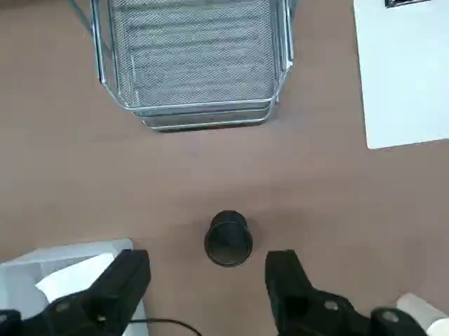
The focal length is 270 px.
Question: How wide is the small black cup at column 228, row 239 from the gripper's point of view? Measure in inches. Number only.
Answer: 3.4

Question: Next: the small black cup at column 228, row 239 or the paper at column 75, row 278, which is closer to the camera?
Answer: small black cup

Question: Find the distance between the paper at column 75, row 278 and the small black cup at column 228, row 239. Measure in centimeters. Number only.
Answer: 38.4

